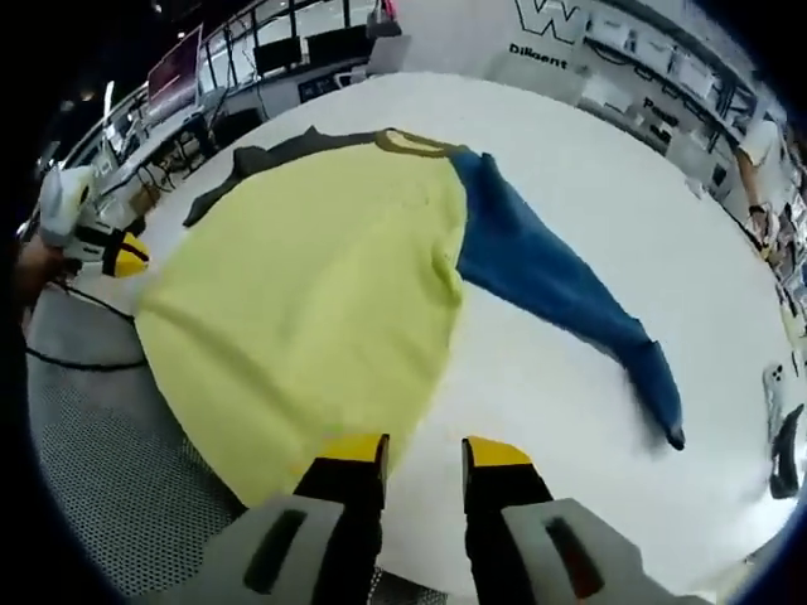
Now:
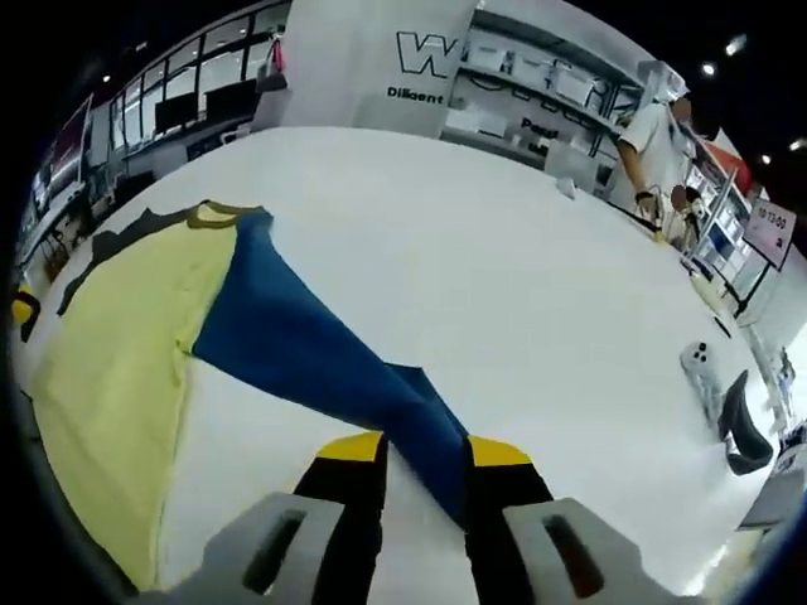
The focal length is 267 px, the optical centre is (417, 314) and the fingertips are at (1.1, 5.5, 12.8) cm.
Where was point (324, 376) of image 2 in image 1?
[584, 308]
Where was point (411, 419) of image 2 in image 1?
[645, 354]
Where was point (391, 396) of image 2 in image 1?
[633, 332]
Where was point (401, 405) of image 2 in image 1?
[639, 341]
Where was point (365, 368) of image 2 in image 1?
[612, 306]
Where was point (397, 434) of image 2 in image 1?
[633, 364]
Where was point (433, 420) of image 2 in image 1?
[656, 359]
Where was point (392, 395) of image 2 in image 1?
[633, 332]
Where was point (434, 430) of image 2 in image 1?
[657, 368]
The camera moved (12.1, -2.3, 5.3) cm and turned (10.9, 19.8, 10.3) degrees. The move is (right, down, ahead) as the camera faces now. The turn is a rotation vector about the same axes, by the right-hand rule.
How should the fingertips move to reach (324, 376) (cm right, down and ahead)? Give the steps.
In image 1: (584, 308)
Lens distortion: too large to triangulate
Depth ≈ 15.7 cm
Right of the camera ≈ -5.9 cm
Down from the camera ≈ 3.9 cm
Offset = (right, down, depth) - fingertips = (-5.9, 3.9, 15.7) - (1.1, 5.5, 12.8) = (-7.0, -1.6, 2.9) cm
If I closed now, would that point be between the fingertips? no
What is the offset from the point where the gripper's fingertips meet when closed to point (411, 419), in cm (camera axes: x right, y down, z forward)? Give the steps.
In image 1: (645, 354)
Lens distortion: too large to triangulate
Depth ≈ 13.9 cm
Right of the camera ≈ -0.3 cm
Down from the camera ≈ 5.8 cm
Offset = (right, down, depth) - fingertips = (-0.3, 5.8, 13.9) - (1.1, 5.5, 12.8) = (-1.4, 0.3, 1.1) cm
If I closed now, would that point be between the fingertips? maybe
